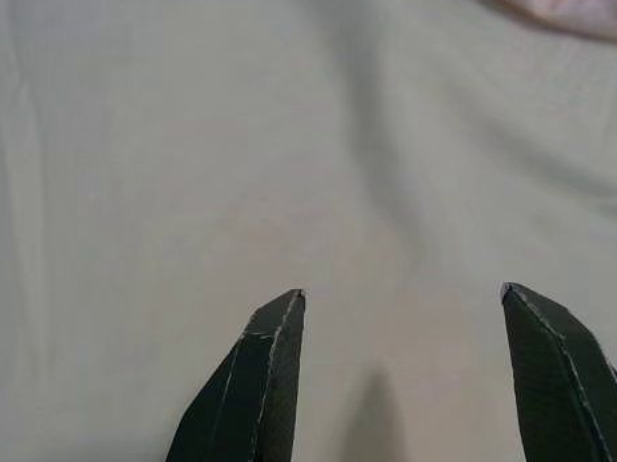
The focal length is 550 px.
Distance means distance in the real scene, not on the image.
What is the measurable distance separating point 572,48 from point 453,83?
0.191 ft

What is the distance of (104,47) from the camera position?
0.29 meters

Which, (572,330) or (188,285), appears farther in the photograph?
(188,285)

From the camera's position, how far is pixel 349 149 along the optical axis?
221 millimetres

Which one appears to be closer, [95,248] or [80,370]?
[80,370]

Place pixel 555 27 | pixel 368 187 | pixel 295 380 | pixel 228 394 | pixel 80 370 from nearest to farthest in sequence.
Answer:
pixel 228 394 → pixel 295 380 → pixel 80 370 → pixel 368 187 → pixel 555 27

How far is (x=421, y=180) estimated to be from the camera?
0.675 feet

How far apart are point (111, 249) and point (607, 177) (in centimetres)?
18.4

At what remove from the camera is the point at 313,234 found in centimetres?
19.9

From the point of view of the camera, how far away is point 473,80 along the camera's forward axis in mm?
234

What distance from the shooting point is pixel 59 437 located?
0.550ft

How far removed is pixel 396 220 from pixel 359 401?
0.220 feet

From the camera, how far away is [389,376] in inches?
6.46

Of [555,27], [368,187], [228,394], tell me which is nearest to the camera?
[228,394]

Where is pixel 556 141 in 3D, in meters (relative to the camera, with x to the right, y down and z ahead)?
(0.096, -0.035, 0.208)

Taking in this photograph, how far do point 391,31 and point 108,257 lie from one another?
0.16 m

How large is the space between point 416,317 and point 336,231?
0.146ft

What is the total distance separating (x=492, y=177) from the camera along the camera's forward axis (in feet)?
0.66

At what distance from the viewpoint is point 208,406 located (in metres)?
0.08

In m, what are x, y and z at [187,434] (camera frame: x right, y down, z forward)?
(-0.016, 0.027, 0.073)

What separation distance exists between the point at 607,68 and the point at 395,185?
112mm

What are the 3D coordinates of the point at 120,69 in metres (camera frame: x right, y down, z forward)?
(-0.091, -0.078, 0.272)

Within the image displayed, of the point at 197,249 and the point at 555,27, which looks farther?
the point at 555,27
